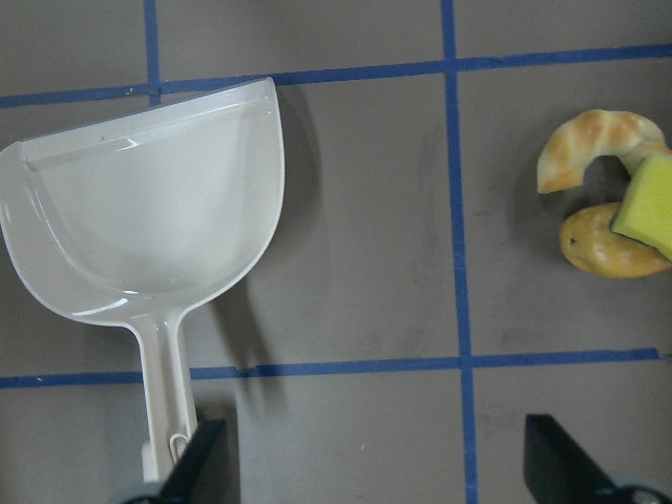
Straight-line distance, gripper fingertips to the dustpan handle @ (169,398) (centimetres)? Digits only.
Answer:
22.0
